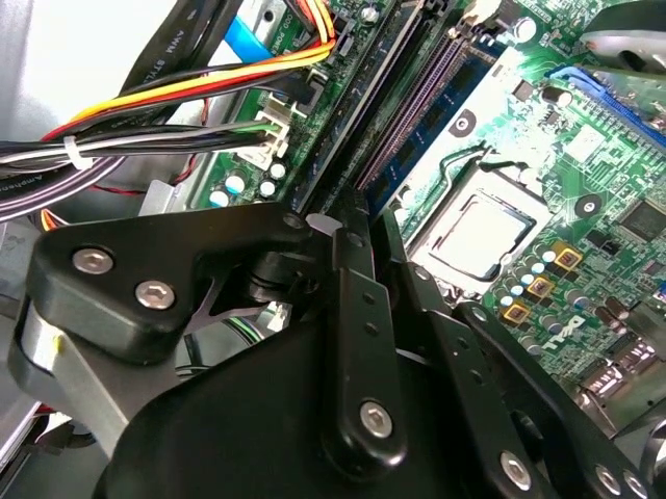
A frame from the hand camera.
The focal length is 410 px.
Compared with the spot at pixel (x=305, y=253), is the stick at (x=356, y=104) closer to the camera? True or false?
False
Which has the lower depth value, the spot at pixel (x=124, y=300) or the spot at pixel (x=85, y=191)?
The spot at pixel (x=124, y=300)
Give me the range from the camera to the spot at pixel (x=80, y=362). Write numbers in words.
Seven centimetres
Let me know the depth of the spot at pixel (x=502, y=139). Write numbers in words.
Seventeen centimetres
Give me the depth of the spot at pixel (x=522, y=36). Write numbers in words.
Fifteen centimetres
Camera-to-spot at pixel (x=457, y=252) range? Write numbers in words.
Nineteen centimetres
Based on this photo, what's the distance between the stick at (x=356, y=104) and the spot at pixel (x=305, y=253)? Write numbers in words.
Six centimetres
